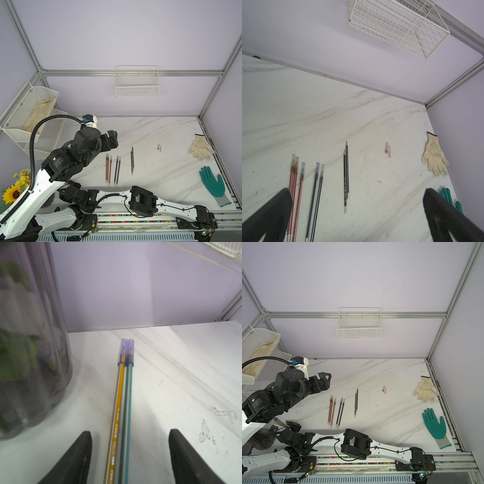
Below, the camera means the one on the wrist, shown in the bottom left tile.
Which is closer to the camera if you compare pixel [99, 387] and pixel [103, 276]?
Answer:
I'd say pixel [99, 387].
What is the distance between the camera and pixel [114, 465]? (Unit: millimetres)
Answer:
It's roughly 111 millimeters from the lens.
Distance of pixel [241, 367] from camera < 120 millimeters? Yes or no?
Answer:
No
Could you estimate how far pixel [88, 287] is from the camera? (Unit: millimetres)
Answer:
The camera is 200 millimeters from pixel [88, 287].
Camera distance of pixel [161, 303]? (Unit: millimetres)
Answer:
The camera is 293 millimeters from pixel [161, 303].
Pixel [148, 259] closer than 280 millimeters to the lens? Yes or no?
Answer:
Yes
How much distance lies between pixel [88, 287] and pixel [241, 367], point to point? (Unit: millimetres)
Answer:
It comes to 332 millimeters.
